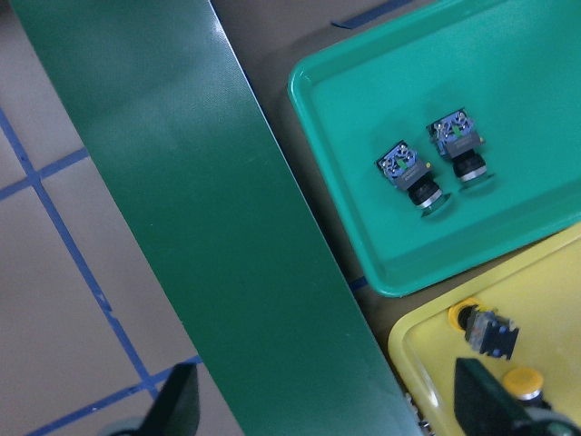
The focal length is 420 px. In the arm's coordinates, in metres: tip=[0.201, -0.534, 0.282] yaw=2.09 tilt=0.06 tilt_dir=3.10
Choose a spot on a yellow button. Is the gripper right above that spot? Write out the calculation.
Yellow button: at (523, 381)
Going straight down, the gripper lands at: (299, 268)
Offset right in the image: about 0.236 m
Offset up in the image: about -0.138 m
Image right, in the arm's axes = (cos(yaw), sin(yaw)) = (cos(2.09), sin(2.09)) = (-0.496, 0.868)
Image up, in the arm's axes = (-sin(yaw), cos(yaw)) = (-0.868, -0.496)
Move = offset right * image right + offset up * image up = 0.236 * (-0.496, 0.868) + (-0.138) * (-0.868, -0.496) = (0.003, 0.273) m
New position = tip + move = (0.201, -0.534) + (0.003, 0.273) = (0.204, -0.261) m
Length of the move = sqrt(0.003^2 + 0.273^2) = 0.273 m
Lined up (within 0.02 m)? 0.273 >= 0.02, so no
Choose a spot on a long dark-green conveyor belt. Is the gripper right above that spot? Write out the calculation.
Long dark-green conveyor belt: at (146, 74)
Going straight down, the gripper lands at: (299, 268)
Offset right in the image: about -0.125 m
Offset up in the image: about 0.170 m
Image right, in the arm's axes = (cos(yaw), sin(yaw)) = (cos(2.09), sin(2.09)) = (-0.496, 0.868)
Image up, in the arm's axes = (-sin(yaw), cos(yaw)) = (-0.868, -0.496)
Move = offset right * image right + offset up * image up = -0.125 * (-0.496, 0.868) + 0.170 * (-0.868, -0.496) = (-0.086, -0.193) m
New position = tip + move = (0.201, -0.534) + (-0.086, -0.193) = (0.115, -0.727) m
Length of the move = sqrt((-0.086)^2 + (-0.193)^2) = 0.211 m
Lined up (within 0.02 m)? 0.211 >= 0.02, so no
